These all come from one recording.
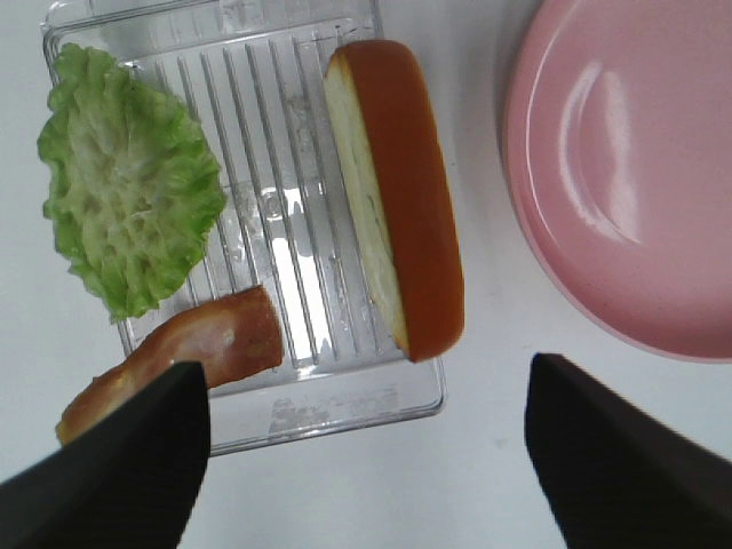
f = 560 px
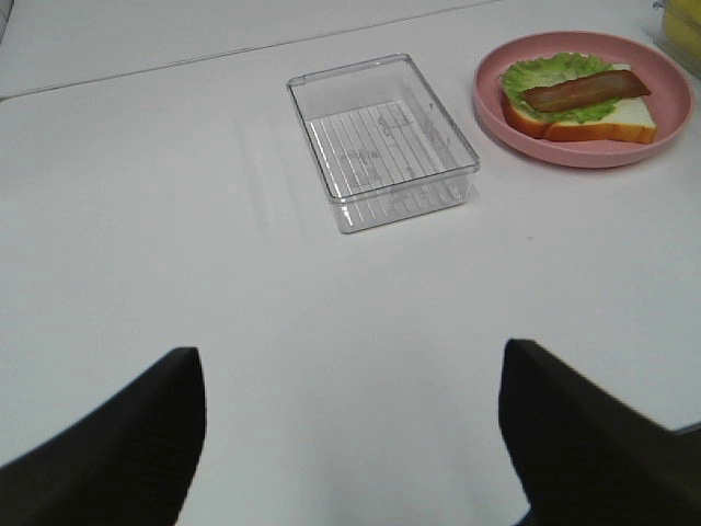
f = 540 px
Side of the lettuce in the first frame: left.
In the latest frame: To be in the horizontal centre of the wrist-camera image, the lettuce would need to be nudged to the left.
